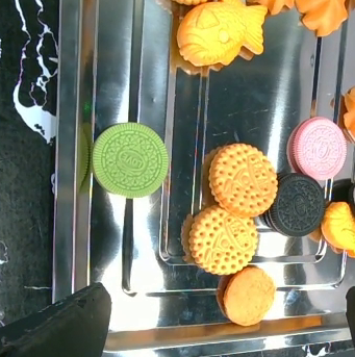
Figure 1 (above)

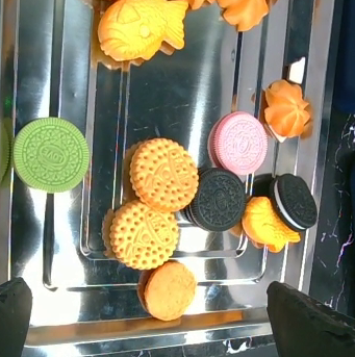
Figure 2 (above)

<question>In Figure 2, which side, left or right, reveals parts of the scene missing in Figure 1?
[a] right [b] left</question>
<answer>[a]</answer>
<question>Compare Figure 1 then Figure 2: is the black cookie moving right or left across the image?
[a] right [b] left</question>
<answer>[b]</answer>
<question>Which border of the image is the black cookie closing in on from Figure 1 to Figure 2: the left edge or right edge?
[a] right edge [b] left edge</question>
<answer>[b]</answer>
